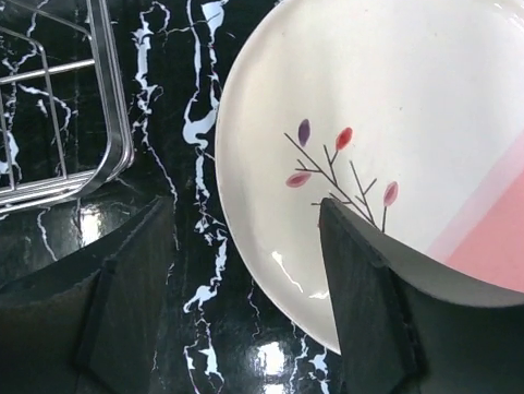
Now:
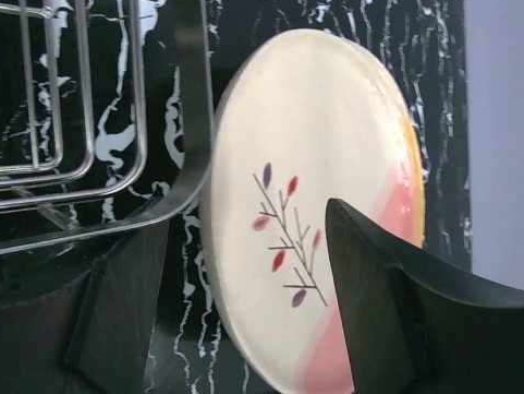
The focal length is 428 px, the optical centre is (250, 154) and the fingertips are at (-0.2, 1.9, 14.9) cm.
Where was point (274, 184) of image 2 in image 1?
[315, 140]
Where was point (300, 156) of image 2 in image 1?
[353, 106]
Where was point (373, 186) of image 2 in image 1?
[507, 124]
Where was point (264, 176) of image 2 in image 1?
[299, 133]
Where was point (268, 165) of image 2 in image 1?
[305, 121]
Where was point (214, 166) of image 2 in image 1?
[229, 133]
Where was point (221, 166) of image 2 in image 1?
[239, 132]
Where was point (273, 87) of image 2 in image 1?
[303, 41]
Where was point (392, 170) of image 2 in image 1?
out of view
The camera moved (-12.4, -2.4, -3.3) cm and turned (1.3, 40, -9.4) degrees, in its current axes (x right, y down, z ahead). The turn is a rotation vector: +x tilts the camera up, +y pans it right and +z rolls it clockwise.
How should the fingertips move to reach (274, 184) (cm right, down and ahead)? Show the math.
Match in image 1: (315, 140)
Lens distortion: small
Corrected for the turn = (315, 140) rotated by (-1.3, -40, 9.4) degrees = (-8, 133)
Parallax in x = -8 - 274 = -282 px
Pixels from centre = -8 - 250 = -258 px
Depth = (focal length * move right - pixels from centre * move ahead) / parallax = (428 * (-12.4) - (-258) * (-3.3)) / (-282) = (-5307.2 - 851.4) / (-282) = -6158.6 / (-282) = 21.8 cm
Right of the camera = (x - centre x) * depth / focal length = (274 - 250) * 21.8 / 428 = 1.2 cm
Down from the camera = (y - centre y) * depth / focal length = (184 - 154) * 21.8 / 428 = 1.5 cm
From the fingertips = (right, down, depth) - fingertips = (1.2, 1.5, 21.8) - (-0.2, 1.9, 14.9) = (1.4, -0.4, 6.9) cm
Between the fingers? no
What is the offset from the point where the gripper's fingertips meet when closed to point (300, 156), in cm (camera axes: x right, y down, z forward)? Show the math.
Match in image 1: (353, 106)
Lens distortion: small
Corrected for the turn = (353, 106) rotated by (-1.3, -40, 9.4) degrees = (45, 105)
Parallax in x = 45 - 300 = -255 px
Pixels from centre = 45 - 250 = -205 px
Depth = (focal length * move right - pixels from centre * move ahead) / parallax = (428 * (-12.4) - (-205) * (-3.3)) / (-255) = (-5307.2 - 676.5) / (-255) = -5983.7 / (-255) = 23.5 cm
Right of the camera = (x - centre x) * depth / focal length = (300 - 250) * 23.5 / 428 = 2.7 cm
Down from the camera = (y - centre y) * depth / focal length = (156 - 154) * 23.5 / 428 = 0.1 cm
From the fingertips = (right, down, depth) - fingertips = (2.7, 0.1, 23.5) - (-0.2, 1.9, 14.9) = (2.9, -1.8, 8.6) cm
Between the fingers? no
